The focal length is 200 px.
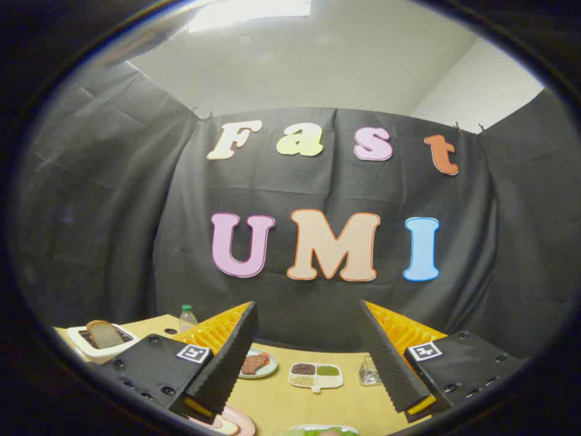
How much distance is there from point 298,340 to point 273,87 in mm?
2448

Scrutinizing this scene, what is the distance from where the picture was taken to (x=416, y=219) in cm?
67.7

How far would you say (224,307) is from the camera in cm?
76.0

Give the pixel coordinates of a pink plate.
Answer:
(247, 426)

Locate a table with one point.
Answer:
(344, 406)

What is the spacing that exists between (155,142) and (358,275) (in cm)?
132.0

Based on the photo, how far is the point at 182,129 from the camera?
3.429 ft

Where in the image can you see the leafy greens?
(316, 432)

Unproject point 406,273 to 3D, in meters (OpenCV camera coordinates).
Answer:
(0.440, 0.243, 0.640)

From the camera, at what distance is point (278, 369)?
44.5cm

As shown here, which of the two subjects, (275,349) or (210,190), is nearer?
(275,349)

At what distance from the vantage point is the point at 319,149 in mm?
837

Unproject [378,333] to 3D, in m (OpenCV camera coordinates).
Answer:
(0.046, 0.073, 0.083)

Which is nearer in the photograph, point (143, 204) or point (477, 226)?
point (477, 226)

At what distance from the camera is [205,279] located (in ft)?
2.64

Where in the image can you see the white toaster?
[78,343]

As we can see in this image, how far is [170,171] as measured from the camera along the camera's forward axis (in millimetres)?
982

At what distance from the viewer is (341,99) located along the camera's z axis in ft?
5.76

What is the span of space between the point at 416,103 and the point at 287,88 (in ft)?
4.86

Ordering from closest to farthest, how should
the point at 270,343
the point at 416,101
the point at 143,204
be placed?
the point at 270,343 < the point at 143,204 < the point at 416,101

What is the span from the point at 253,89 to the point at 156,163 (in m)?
1.55
